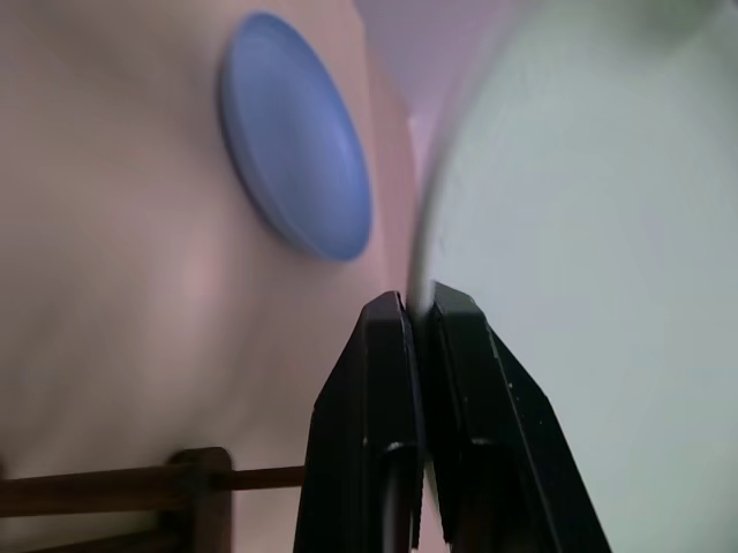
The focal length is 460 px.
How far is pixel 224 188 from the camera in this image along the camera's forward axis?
0.879 feet

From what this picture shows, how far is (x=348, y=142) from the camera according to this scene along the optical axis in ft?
1.436

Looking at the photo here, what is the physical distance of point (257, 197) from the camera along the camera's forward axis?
286mm

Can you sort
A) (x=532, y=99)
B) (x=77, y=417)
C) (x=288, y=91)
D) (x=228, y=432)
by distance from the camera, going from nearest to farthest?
(x=532, y=99)
(x=77, y=417)
(x=228, y=432)
(x=288, y=91)

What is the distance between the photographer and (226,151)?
0.278 metres

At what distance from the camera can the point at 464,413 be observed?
0.204 feet

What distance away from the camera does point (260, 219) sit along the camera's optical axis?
0.969 ft

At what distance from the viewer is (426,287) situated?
0.273 feet

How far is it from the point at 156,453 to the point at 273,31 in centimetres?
30.0

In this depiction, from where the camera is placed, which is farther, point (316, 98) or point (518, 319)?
point (316, 98)

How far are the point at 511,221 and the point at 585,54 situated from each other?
0.049 m

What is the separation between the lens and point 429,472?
0.235 feet

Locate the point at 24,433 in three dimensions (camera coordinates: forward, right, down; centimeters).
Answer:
(14.5, -11.0, 5.1)

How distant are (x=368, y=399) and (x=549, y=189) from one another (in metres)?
0.086

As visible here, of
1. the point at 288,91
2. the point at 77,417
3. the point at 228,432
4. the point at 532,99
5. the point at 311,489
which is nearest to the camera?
the point at 311,489

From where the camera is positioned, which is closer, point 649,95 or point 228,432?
point 649,95

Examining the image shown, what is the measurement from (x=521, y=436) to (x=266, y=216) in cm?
26.5

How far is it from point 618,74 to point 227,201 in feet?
0.686

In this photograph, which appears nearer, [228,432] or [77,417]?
[77,417]

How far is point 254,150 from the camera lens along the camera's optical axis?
0.284 metres

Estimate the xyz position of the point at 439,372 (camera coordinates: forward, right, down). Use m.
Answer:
(0.071, 0.012, 0.015)

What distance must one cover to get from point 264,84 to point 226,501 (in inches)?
10.69

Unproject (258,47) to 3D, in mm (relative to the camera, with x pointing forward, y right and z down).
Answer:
(327, -77, -165)
